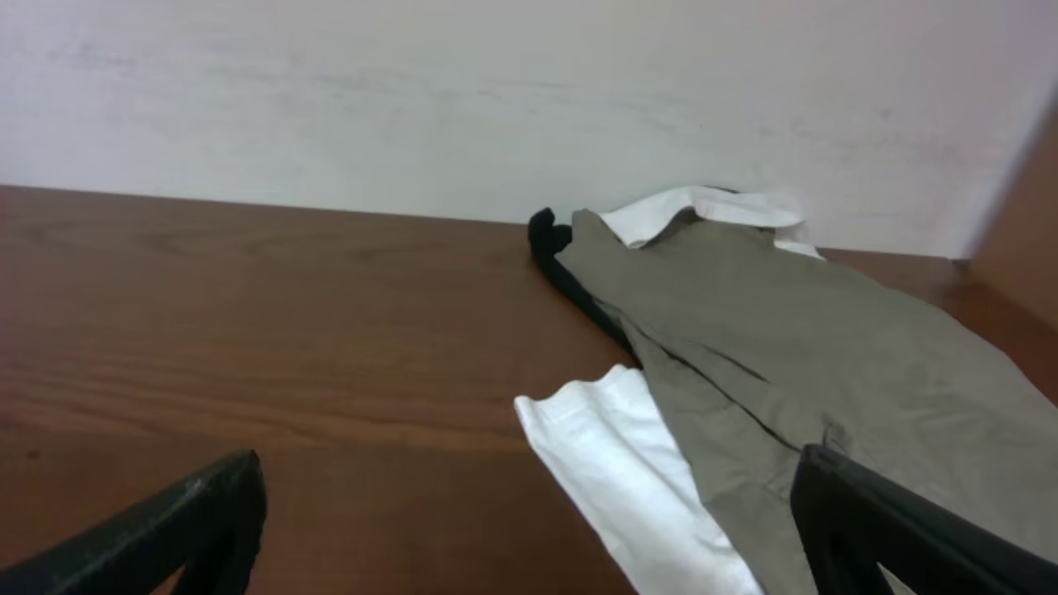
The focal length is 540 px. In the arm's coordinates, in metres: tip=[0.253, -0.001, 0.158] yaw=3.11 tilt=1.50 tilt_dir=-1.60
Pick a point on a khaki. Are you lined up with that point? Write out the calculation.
Khaki: at (794, 357)
Where the gripper would land if lowered vertically: below the picture
Gap right in the picture ≈ 0.208 m
Gap up in the picture ≈ 0.263 m
Picture right, in the arm's axes = (cos(yaw), sin(yaw)) = (cos(3.11), sin(3.11)) = (-1.000, 0.032)
Picture up, in the arm's axes = (-sin(yaw), cos(yaw)) = (-0.032, -1.000)
Move = gap right * picture right + gap up * picture up = 0.208 * (-1.000, 0.032) + 0.263 * (-0.032, -1.000) = (-0.216, -0.256) m
Goal = tip + move = (0.253, -0.001) + (-0.216, -0.256) = (0.037, -0.257) m
Length of the move = sqrt((-0.216)^2 + (-0.256)^2) = 0.335 m
Lined up (within 0.02 m)? 0.335 >= 0.02, so no
